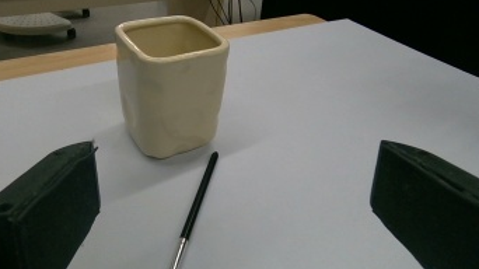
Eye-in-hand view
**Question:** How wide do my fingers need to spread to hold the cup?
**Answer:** around 92 mm

